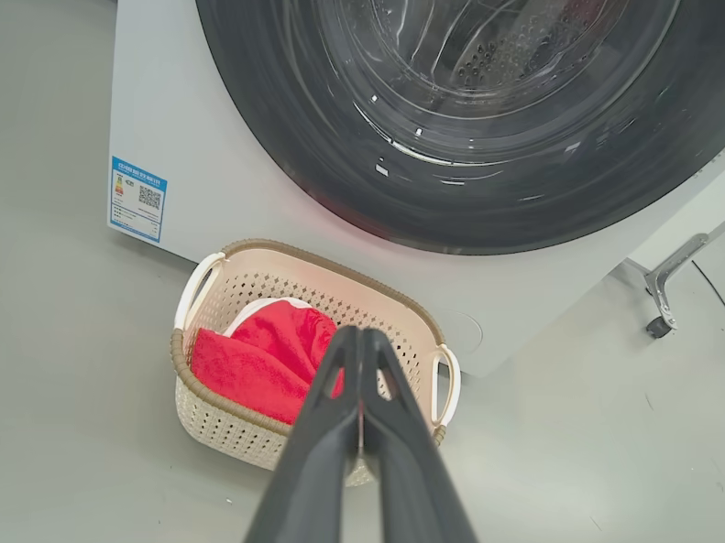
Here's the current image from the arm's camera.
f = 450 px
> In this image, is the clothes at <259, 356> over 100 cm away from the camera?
No.
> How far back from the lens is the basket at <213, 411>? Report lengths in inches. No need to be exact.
16 in.
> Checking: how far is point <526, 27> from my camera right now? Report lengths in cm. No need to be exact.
41 cm.
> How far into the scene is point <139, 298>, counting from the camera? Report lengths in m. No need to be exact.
0.57 m.
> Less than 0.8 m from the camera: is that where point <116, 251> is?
Yes.
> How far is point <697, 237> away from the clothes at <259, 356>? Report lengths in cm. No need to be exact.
115 cm.
